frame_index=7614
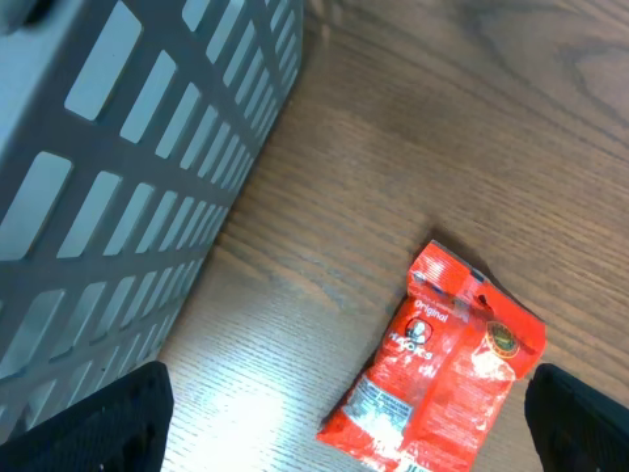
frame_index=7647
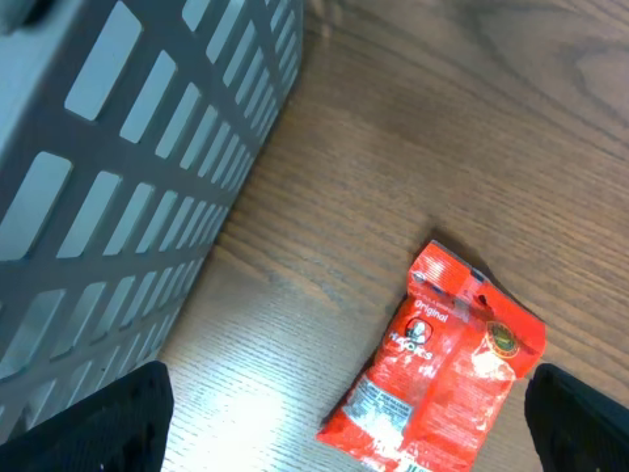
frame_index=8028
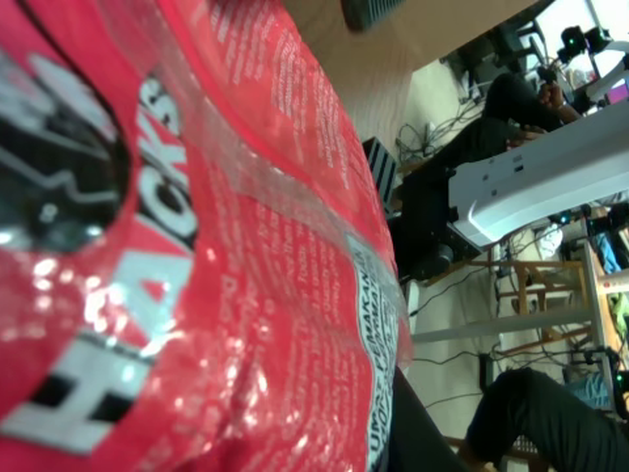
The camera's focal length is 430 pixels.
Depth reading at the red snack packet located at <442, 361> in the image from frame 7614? 28.4 cm
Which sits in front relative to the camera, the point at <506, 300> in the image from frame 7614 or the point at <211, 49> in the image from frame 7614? the point at <211, 49> in the image from frame 7614
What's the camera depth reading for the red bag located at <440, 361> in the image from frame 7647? 28.5 cm
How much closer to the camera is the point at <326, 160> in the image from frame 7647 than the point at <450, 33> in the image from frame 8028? 50.9 cm
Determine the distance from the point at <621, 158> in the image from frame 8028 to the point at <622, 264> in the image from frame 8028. 173.4 cm
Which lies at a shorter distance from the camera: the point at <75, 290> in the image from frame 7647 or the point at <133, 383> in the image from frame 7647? the point at <133, 383> in the image from frame 7647
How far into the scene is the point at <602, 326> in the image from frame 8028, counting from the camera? 126.1 cm
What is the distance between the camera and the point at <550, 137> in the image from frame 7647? 31.7 cm
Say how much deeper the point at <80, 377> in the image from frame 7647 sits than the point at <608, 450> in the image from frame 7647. 10.5 cm
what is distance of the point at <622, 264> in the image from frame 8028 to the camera 164.0 cm
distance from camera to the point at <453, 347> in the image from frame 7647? 28.3 cm
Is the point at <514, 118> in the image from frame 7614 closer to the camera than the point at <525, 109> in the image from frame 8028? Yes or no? yes
